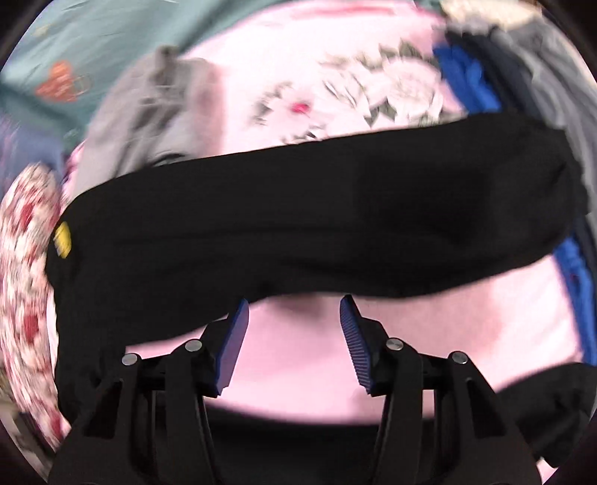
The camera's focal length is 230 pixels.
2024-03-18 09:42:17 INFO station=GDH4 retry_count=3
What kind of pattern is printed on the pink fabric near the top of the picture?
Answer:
Flowers with leaves
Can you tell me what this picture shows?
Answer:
A two-fingered black gripper is positioned over a pile of assorted clothes or fabrics, with a black piece lying across the middle.
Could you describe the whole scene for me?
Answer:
A dark gripper with two fingers reaches in from the bottom over a jumble of fabric items. A long black piece with a small yellow mark stretches across a pink one with a floral print. Around them are grey, teal, bright blue and red-and-white patterned fabrics.
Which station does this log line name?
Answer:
The station is GDH4.
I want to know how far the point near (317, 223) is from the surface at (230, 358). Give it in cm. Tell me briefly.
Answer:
9.1 cm or so.
